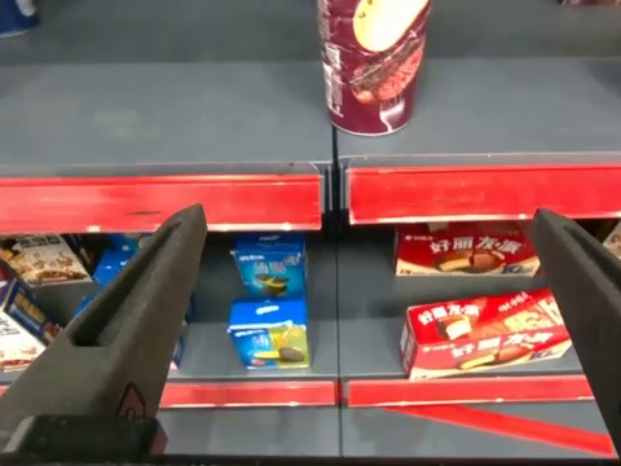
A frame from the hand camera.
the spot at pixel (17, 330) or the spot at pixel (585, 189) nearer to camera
the spot at pixel (585, 189)
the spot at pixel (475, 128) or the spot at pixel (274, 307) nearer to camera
the spot at pixel (475, 128)
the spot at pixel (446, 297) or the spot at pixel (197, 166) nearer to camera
the spot at pixel (197, 166)
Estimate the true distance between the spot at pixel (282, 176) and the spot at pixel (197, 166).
about 6.3 centimetres
